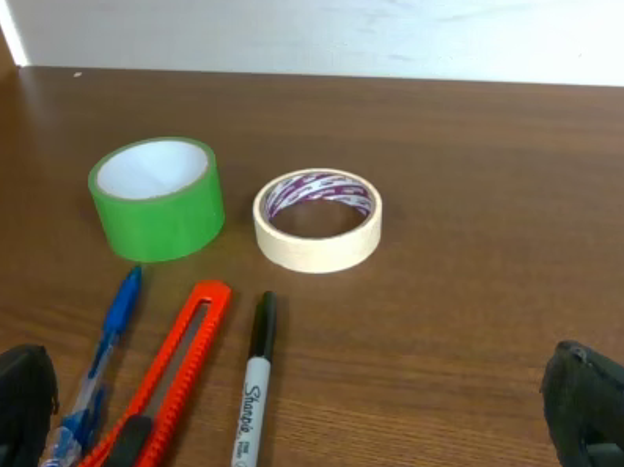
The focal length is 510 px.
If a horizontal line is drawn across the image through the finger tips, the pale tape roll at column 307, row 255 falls above it.
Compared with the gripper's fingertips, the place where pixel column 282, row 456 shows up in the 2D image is lower.
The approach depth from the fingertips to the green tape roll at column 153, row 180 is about 28.4 cm.
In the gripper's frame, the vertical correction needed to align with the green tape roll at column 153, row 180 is 9.6 cm down.
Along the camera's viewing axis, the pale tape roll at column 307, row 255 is 32.9 cm out.
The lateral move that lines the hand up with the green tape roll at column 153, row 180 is 11.6 cm left.
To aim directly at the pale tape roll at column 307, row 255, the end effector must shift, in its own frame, down.
